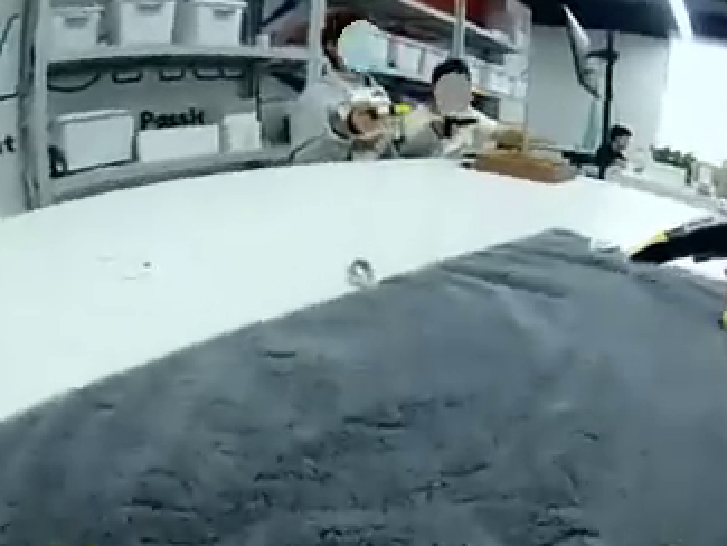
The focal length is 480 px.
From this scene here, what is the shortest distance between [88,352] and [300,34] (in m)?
3.181

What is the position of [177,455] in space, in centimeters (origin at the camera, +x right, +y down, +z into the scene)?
(-7.4, 6.9, 16.6)

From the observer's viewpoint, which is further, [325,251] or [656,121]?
[656,121]

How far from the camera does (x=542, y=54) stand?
17.569ft

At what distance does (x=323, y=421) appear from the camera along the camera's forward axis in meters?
0.195

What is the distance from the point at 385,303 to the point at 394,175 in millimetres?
844

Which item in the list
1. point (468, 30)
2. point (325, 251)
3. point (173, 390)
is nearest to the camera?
point (173, 390)

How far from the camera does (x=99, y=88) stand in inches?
85.70

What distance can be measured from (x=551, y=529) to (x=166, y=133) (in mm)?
2436

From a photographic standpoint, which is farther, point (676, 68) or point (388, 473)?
point (676, 68)

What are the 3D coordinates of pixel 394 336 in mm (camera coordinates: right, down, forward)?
(18, 37, 272)

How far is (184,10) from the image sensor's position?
1.929 meters

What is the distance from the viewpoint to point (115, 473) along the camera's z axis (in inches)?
5.97

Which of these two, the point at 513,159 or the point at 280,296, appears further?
the point at 513,159

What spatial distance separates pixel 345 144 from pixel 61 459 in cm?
152.3

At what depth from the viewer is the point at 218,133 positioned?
249.1 cm

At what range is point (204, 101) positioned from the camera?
273.0 centimetres

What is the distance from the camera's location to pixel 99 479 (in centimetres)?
14.7

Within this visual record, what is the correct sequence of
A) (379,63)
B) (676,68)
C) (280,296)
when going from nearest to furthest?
(280,296)
(379,63)
(676,68)

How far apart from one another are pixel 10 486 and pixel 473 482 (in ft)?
0.607

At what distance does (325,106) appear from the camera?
1615 millimetres

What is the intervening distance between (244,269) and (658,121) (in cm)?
607.7

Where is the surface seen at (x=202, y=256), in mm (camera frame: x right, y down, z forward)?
(-157, -20, 444)
